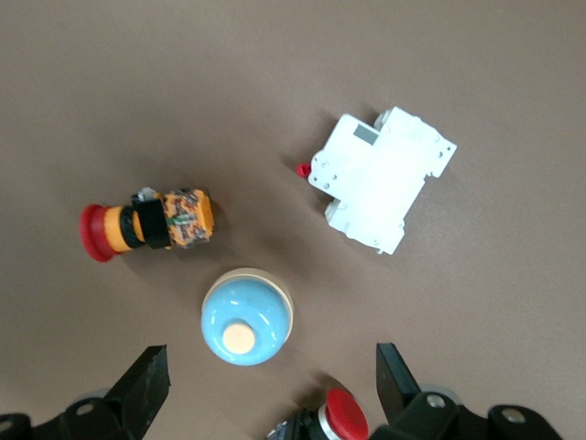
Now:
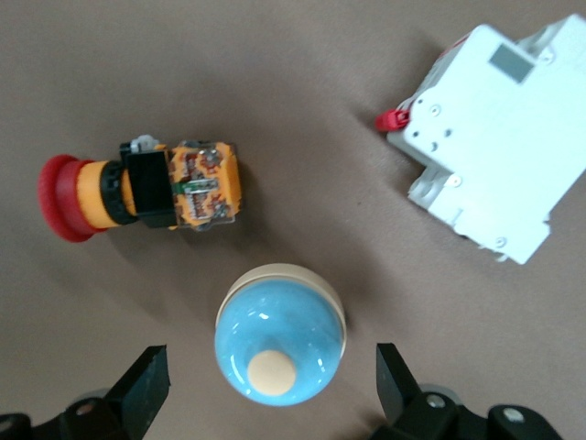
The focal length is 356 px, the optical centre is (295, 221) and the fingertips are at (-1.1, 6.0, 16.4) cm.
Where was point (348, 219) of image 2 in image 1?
[288, 233]
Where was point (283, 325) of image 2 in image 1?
[246, 306]
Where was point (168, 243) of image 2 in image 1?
[164, 258]
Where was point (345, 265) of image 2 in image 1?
[288, 264]
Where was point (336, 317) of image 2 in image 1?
[283, 300]
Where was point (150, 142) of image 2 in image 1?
[150, 192]
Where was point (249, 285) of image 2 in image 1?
[223, 283]
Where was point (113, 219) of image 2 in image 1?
[128, 245]
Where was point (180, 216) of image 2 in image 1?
[173, 239]
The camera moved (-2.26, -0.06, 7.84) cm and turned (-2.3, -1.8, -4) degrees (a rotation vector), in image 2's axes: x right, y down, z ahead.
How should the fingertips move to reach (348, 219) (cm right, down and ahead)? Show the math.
Match in image 1: (288, 233)
Lens distortion: small
With the camera's turn undone = (288, 233) rotated by (2.3, 1.8, 4) degrees = (299, 219)
Parallax in x = 299 - 348 = -49 px
Pixels from centre = 299 - 295 = 4 px
Depth = (focal length × move right - pixels from centre × move ahead) / parallax = (356 × (-2.26) - 4 × 7.84) / (-49) = (-804.56 - 31.36) / (-49) = -835.92 / (-49) = 17.1 cm
Right of the camera = (x - centre x) × depth / focal length = (348 - 295) × 17.1 / 356 = 2.5 cm
Down from the camera = (y - centre y) × depth / focal length = (219 - 221) × 17.1 / 356 = -0.1 cm
Offset = (right, down, depth) - fingertips = (2.5, -0.1, 17.1) - (-1.1, 6.0, 16.4) = (3.6, -6.1, 0.7) cm
Would the fingertips close on that exact spot? no
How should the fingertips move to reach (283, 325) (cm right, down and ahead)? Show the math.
Match in image 1: (246, 306)
Lens distortion: small
With the camera's turn undone = (246, 306) rotated by (2.3, 1.8, 4) degrees = (252, 288)
Parallax in y = 288 - 325 = -37 px
Pixels from centre = 288 - 221 = 67 px
Depth = (focal length × move down - pixels from centre × move ahead) / parallax = (356 × (-0.06) - 67 × 7.84) / (-37) = (-21.36 - 525.28) / (-37) = -546.64 / (-37) = 14.8 cm
Right of the camera = (x - centre x) × depth / focal length = (283 - 295) × 14.8 / 356 = -0.5 cm
Down from the camera = (y - centre y) × depth / focal length = (325 - 221) × 14.8 / 356 = 4.3 cm
Offset = (right, down, depth) - fingertips = (-0.5, 4.3, 14.8) - (-1.1, 6.0, 16.4) = (0.6, -1.7, -1.6) cm
Would the fingertips close on that exact spot? no
